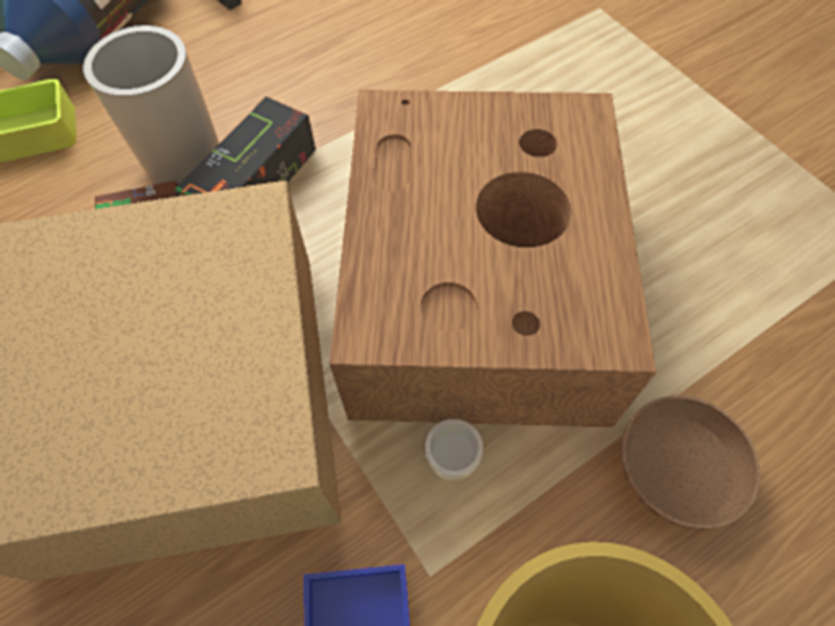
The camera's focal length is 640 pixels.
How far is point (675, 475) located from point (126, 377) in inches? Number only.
11.1
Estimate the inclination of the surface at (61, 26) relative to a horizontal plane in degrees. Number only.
71
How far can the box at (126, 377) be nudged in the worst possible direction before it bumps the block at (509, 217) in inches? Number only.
0.4
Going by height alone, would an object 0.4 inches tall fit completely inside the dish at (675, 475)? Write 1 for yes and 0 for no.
1
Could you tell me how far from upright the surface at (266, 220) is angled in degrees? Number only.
90
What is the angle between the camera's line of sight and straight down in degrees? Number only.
29
